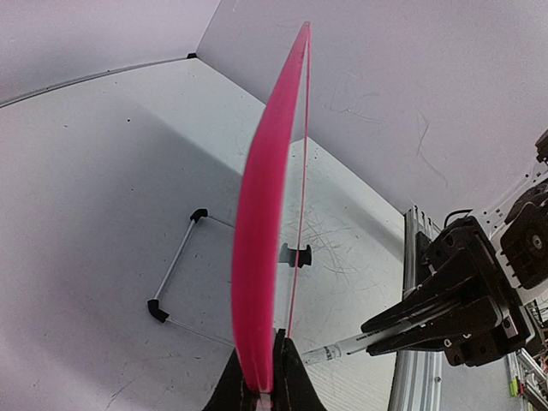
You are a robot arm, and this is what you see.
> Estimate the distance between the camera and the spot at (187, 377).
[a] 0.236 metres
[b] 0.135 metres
a
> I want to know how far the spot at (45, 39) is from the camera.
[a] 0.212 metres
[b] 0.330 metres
b
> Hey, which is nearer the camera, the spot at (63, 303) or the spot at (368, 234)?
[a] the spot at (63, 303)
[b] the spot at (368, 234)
a
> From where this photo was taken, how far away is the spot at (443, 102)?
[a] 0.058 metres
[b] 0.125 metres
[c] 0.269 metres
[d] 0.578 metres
d
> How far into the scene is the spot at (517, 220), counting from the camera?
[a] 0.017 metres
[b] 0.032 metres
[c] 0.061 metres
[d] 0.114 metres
d
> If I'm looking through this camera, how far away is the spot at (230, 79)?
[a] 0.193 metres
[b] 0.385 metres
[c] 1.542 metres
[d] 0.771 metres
d
